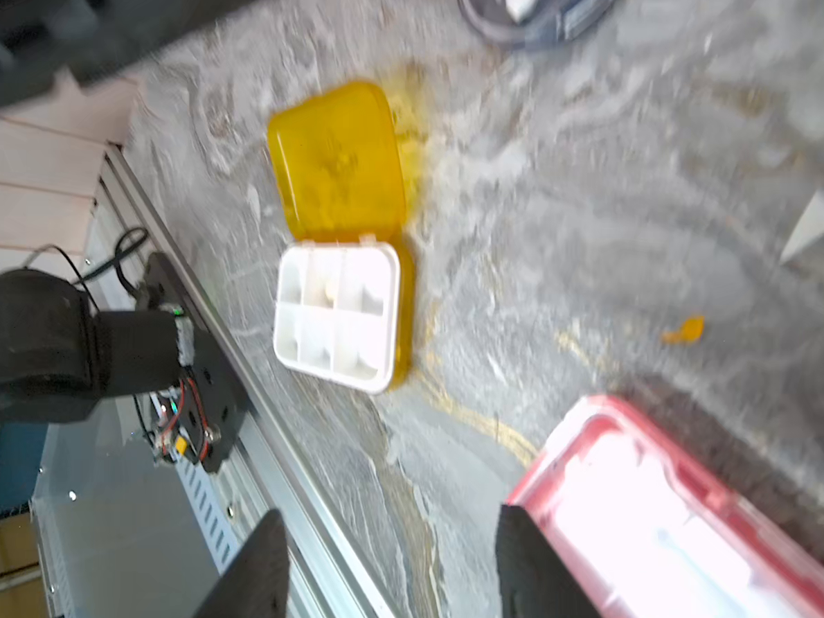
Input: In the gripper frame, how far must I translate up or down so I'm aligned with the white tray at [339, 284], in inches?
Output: Down by 1.0 inches.
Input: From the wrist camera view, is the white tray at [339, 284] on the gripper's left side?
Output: Yes.
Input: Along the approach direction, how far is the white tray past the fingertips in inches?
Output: 5.9 inches.
